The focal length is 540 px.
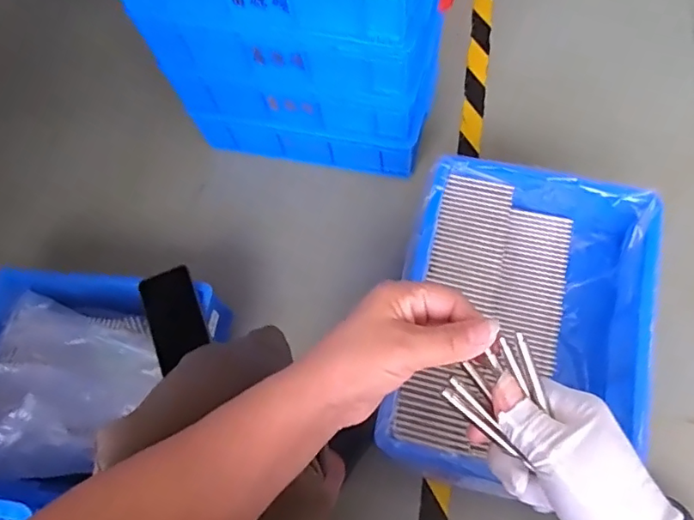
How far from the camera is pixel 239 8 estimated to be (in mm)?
736

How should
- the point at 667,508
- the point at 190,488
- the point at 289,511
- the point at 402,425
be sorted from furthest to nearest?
the point at 402,425
the point at 289,511
the point at 190,488
the point at 667,508

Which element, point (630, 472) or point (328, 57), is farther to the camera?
point (328, 57)

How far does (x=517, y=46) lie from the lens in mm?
1071

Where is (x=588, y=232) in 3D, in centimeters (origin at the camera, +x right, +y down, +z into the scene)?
(36.3, -4.0, 78.0)

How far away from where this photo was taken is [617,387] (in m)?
0.647

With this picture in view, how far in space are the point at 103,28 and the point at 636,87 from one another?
128.7 cm

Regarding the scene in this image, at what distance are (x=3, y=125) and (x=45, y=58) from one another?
0.677 ft

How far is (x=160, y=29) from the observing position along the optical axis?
0.793 meters

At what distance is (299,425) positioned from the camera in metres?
0.313

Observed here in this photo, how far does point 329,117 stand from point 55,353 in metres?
0.527

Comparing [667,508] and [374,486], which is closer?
[667,508]

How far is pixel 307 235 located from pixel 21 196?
752 mm

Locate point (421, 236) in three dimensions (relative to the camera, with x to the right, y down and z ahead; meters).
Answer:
(0.101, -0.031, 0.712)

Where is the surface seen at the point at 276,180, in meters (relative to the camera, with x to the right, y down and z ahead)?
(-0.125, -0.146, 1.018)

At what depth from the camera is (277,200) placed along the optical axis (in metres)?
1.027

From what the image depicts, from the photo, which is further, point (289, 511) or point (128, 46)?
point (128, 46)

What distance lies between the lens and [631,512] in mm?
261

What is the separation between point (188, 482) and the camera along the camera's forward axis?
1.018 feet

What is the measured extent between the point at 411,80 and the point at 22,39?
1066mm

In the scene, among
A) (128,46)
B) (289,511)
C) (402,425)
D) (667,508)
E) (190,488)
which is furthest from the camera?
(128,46)

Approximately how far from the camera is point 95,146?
148.9 cm

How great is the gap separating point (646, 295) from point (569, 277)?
0.130m
